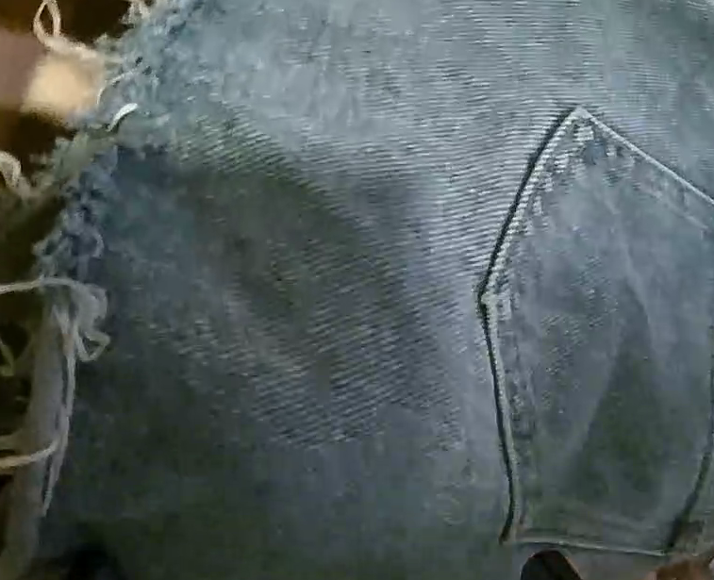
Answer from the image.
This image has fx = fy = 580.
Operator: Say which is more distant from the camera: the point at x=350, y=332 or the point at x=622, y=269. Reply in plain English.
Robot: That's the point at x=622, y=269.
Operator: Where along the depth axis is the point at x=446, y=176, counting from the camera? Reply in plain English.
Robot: I'd say 14.9 centimeters.
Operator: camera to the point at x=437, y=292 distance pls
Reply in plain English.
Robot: 14.7 centimeters.
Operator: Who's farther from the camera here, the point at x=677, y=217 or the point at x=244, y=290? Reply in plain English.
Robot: The point at x=677, y=217 is the more distant one.
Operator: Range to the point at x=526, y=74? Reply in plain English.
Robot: That's 16.5 centimeters.
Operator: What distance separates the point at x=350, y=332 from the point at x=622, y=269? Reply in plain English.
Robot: Somewhere around 10.3 centimeters.
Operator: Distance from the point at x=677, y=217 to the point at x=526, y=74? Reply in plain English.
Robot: roughly 8.7 centimeters
